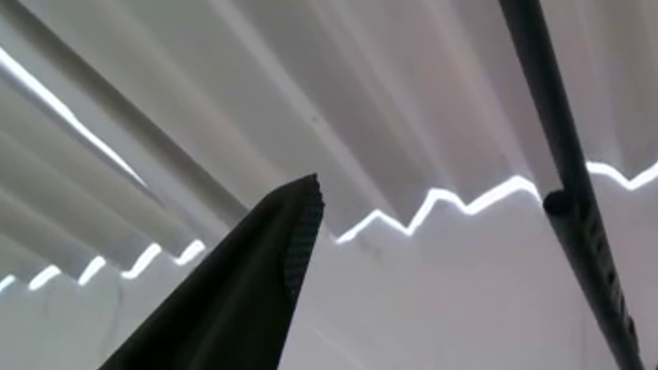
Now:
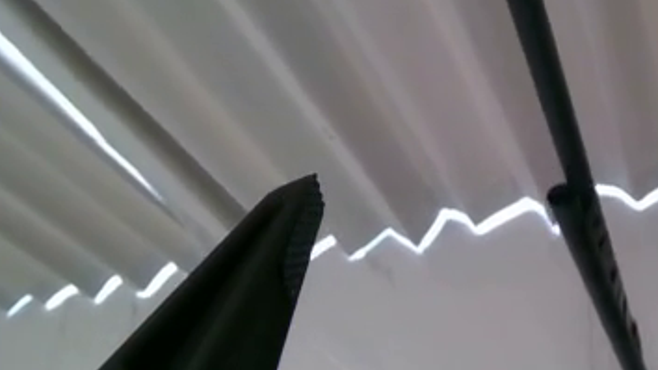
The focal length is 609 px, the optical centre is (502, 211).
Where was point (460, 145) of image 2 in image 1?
[450, 126]
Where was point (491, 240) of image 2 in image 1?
[482, 219]
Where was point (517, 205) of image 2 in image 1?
[508, 184]
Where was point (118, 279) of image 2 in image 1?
[101, 260]
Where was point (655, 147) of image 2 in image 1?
[648, 129]
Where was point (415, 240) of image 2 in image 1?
[404, 221]
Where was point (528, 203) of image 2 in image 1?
[519, 182]
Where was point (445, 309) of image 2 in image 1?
[437, 291]
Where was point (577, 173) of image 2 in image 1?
[574, 180]
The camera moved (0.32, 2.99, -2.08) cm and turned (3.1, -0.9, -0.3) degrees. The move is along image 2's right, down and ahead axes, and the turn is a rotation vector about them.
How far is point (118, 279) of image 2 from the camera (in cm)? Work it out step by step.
In image 1: (101, 260)
Lens distortion: small
Without the rotation = (101, 260) rotated by (-3.1, 0.9, 0.3) degrees = (112, 291)
Shift in y = 291 - 279 = 12 px
Pixels from centre = 291 - 211 = 80 px
Depth = (focal length * move down - pixels from centre * move ahead) / shift = (609 * 2.99 - 80 * (-2.08)) / 12 = (1820.91 - (-166.4)) / 12 = 1987.31 / 12 = 165.6 cm
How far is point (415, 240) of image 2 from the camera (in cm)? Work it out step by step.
In image 1: (404, 221)
Lens distortion: small
Without the rotation = (404, 221) rotated by (-3.1, 0.9, 0.3) degrees = (413, 253)
Shift in y = 253 - 240 = 13 px
Pixels from centre = 253 - 211 = 42 px
Depth = (focal length * move down - pixels from centre * move ahead) / shift = (609 * 2.99 - 42 * (-2.08)) / 13 = (1820.91 - (-87.36)) / 13 = 1908.27 / 13 = 146.8 cm
